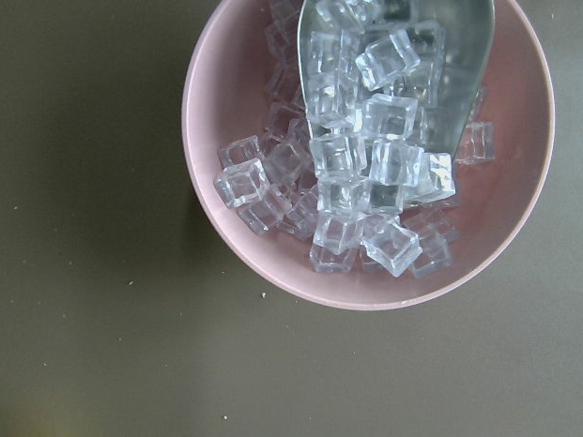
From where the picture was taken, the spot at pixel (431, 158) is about 0.234m away.
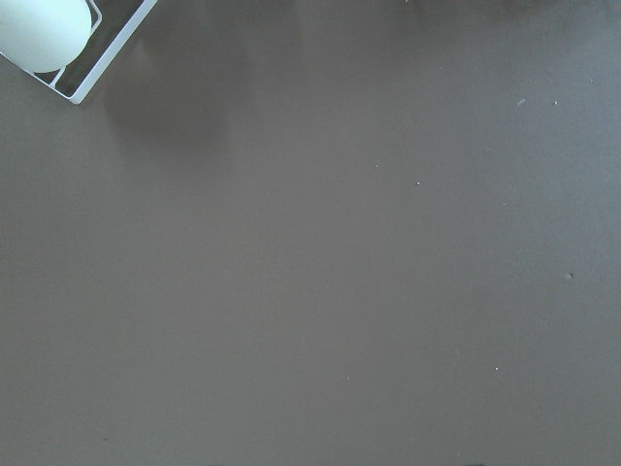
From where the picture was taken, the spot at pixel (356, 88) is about 0.427m away.
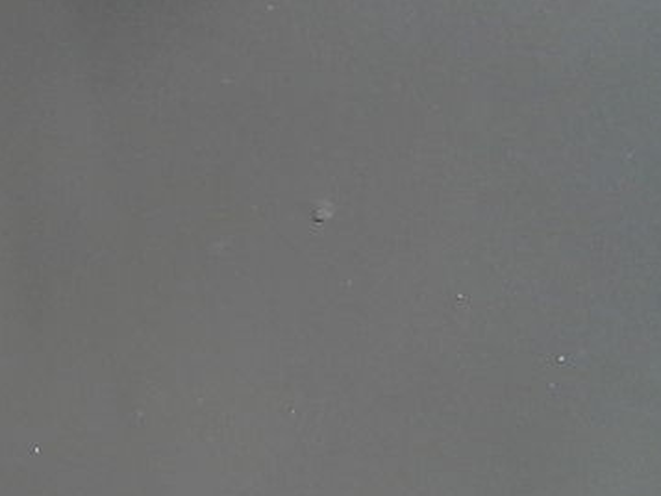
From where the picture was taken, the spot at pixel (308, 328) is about 0.272m away.
